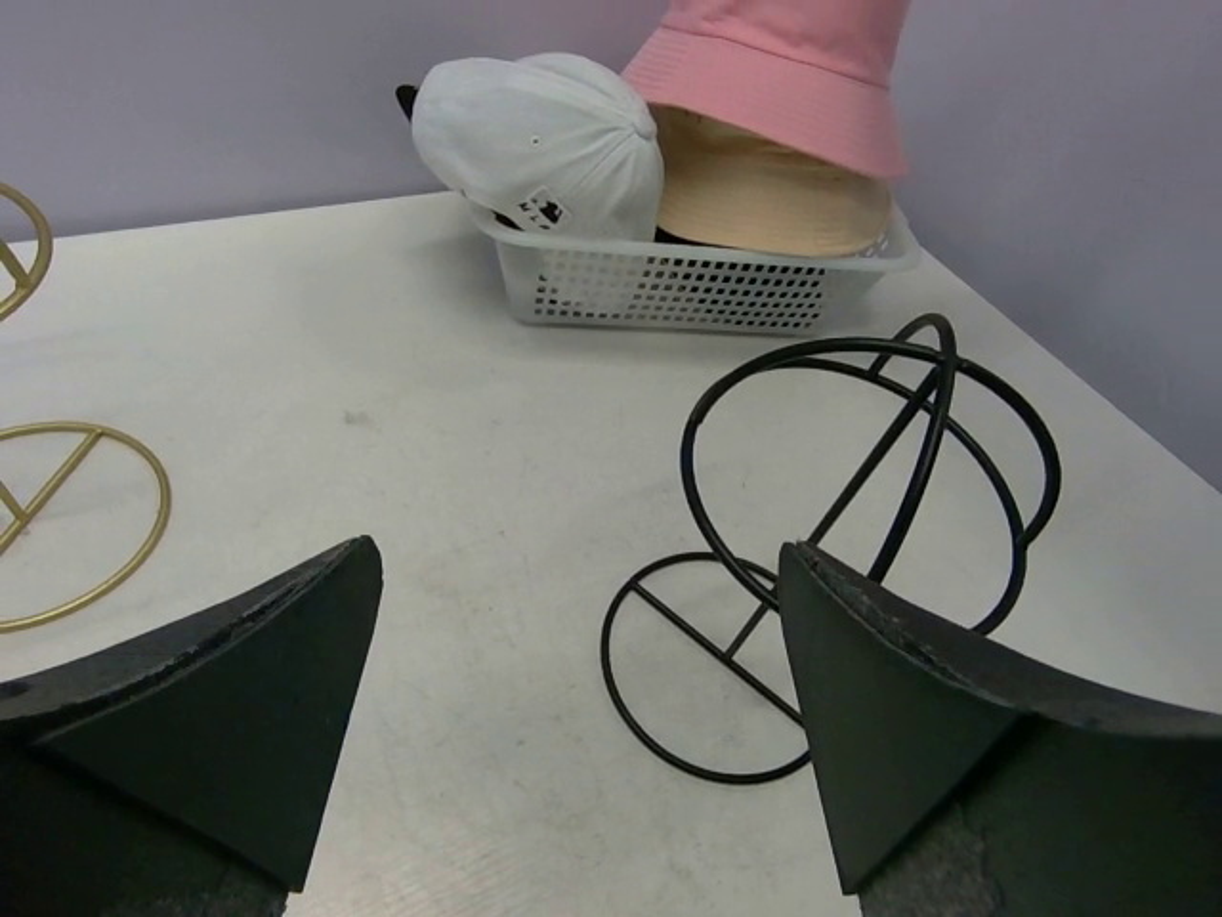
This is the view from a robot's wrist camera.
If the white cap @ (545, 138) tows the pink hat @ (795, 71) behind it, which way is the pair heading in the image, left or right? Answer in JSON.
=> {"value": "left"}
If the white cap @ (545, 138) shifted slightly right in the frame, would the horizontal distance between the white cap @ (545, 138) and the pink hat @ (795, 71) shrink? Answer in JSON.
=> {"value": "yes"}
